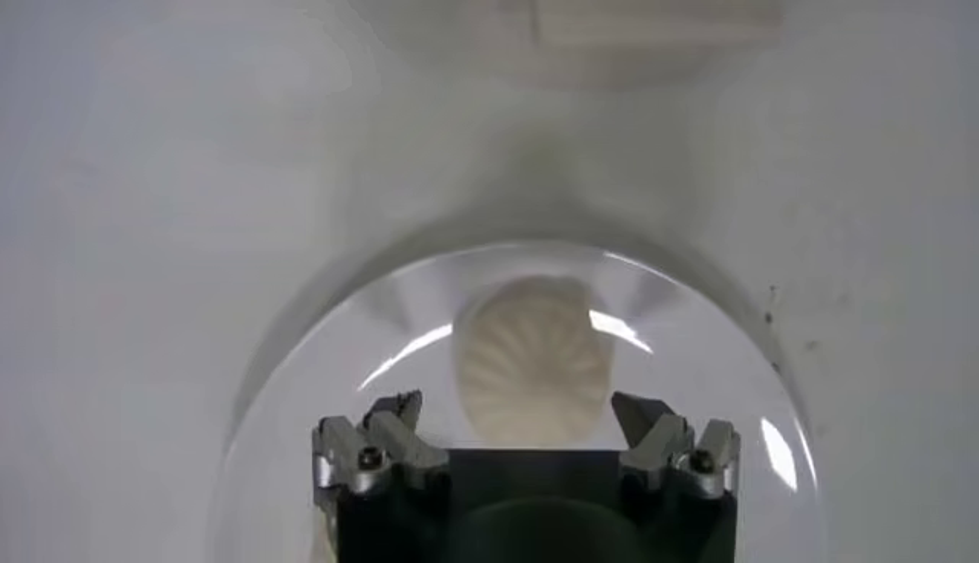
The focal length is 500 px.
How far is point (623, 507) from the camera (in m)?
0.140
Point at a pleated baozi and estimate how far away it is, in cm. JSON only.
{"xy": [533, 363], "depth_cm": 27.2}
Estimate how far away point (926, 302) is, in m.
0.298
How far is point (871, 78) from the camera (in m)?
0.295
